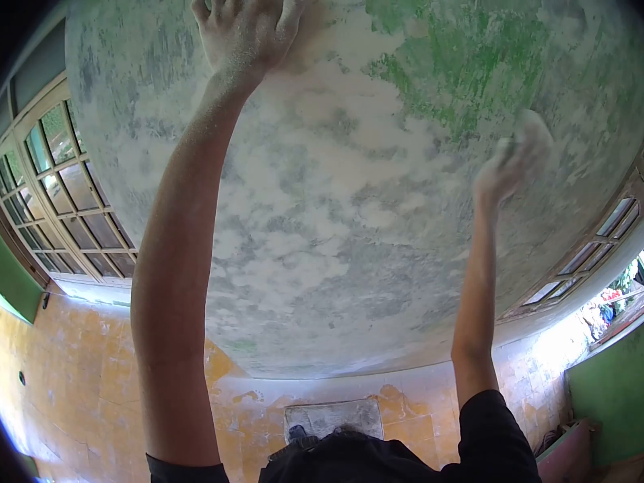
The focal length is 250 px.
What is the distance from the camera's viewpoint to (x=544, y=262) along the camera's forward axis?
58.1 centimetres

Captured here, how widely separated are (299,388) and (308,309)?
1.25 metres

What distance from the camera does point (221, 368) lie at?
1.54 metres

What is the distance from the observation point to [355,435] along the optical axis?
20.23 inches

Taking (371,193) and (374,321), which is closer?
(371,193)

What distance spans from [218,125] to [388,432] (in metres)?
1.93

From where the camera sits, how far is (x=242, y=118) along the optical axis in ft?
0.85

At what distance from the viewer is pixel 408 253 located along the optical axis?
0.49m

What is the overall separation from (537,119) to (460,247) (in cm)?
32.5

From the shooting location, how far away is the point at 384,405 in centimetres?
147.7

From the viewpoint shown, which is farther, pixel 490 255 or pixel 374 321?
pixel 374 321

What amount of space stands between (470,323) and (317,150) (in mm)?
345

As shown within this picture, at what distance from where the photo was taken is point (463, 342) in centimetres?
32.5

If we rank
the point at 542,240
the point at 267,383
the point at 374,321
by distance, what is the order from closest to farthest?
the point at 542,240 → the point at 374,321 → the point at 267,383

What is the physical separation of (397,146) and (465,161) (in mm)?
118

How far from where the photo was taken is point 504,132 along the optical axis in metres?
0.27

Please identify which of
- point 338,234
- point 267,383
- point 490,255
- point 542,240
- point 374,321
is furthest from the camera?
point 267,383

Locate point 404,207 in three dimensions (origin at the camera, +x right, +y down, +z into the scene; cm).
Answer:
(13.7, -5.7, 39.4)

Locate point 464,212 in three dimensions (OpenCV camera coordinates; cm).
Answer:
(26.6, -5.8, 40.6)

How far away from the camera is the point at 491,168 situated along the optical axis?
0.30m

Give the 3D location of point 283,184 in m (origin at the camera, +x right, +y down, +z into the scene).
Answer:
(-0.056, -0.082, 0.348)

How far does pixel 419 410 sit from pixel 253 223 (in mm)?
1835

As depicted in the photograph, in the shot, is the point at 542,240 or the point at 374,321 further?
the point at 374,321
